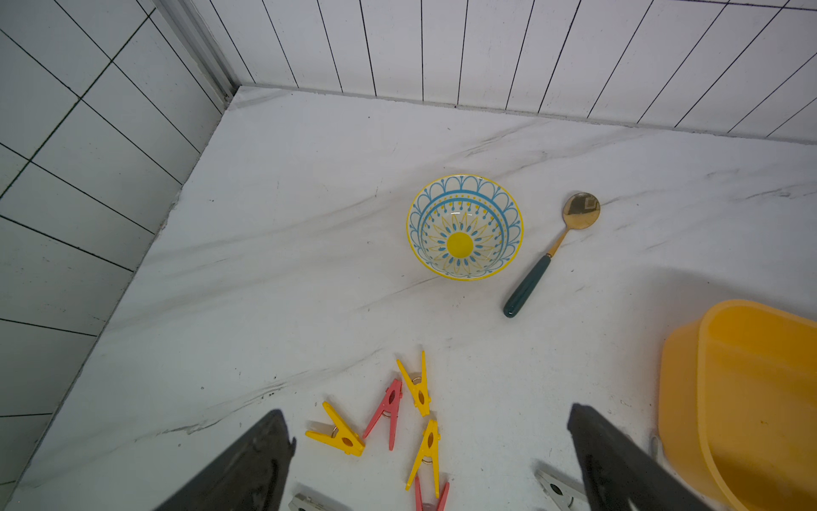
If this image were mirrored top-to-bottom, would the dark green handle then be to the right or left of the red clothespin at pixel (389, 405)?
Right.
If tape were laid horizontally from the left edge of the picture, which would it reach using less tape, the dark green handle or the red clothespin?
The red clothespin.
